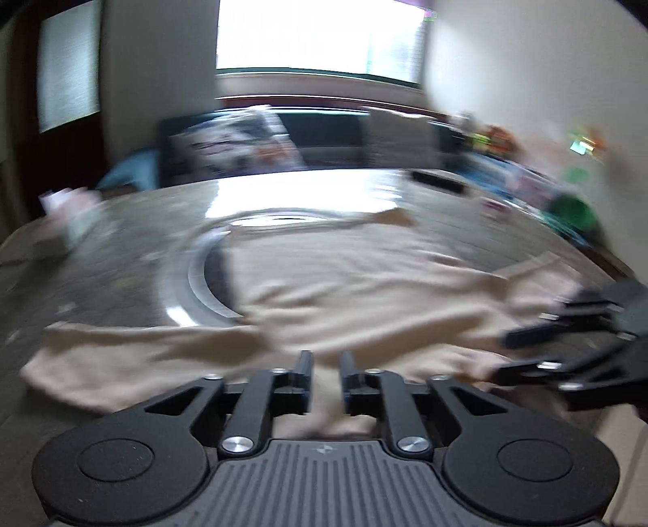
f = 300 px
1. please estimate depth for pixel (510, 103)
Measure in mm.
The camera is 1733 millimetres from pixel (510, 103).
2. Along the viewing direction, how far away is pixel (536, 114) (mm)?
Depth: 1558 millimetres.
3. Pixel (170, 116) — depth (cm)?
Around 149.9 centimetres.
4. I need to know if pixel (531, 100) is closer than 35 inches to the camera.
No.
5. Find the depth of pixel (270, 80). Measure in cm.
About 205.4 centimetres from the camera.
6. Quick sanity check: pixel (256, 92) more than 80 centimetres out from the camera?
Yes.
